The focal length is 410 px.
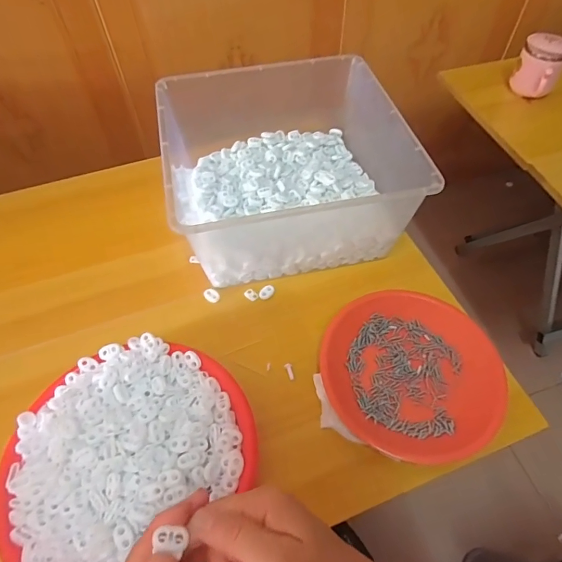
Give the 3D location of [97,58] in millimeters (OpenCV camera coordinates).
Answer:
(-318, -386, 704)

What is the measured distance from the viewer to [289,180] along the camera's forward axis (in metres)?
0.597

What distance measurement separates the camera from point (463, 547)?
0.808 meters

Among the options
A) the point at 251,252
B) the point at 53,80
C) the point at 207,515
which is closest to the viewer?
the point at 207,515

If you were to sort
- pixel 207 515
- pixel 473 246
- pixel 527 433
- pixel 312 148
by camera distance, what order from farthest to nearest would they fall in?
pixel 473 246, pixel 312 148, pixel 527 433, pixel 207 515

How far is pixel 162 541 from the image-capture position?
253 mm

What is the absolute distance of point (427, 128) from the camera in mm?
1029

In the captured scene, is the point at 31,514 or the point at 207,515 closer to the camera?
the point at 207,515

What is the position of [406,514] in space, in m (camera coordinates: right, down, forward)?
(0.262, 0.490, 0.854)

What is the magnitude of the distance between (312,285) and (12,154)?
2.137ft

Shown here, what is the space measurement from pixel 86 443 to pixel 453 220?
1.019 m

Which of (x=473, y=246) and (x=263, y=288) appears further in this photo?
(x=473, y=246)

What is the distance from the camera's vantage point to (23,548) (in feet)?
1.139

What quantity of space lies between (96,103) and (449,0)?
0.728 metres

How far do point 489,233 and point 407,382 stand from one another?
2.357 feet

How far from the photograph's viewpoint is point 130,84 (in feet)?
2.482

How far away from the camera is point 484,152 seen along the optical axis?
0.927m

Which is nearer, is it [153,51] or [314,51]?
[153,51]

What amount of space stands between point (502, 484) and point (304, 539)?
78.7 cm

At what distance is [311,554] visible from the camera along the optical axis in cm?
23.6

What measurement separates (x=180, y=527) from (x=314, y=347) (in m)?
0.259

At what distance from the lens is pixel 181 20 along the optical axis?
705mm

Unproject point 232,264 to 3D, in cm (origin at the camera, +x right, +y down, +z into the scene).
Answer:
(-5.9, -2.1, 50.0)
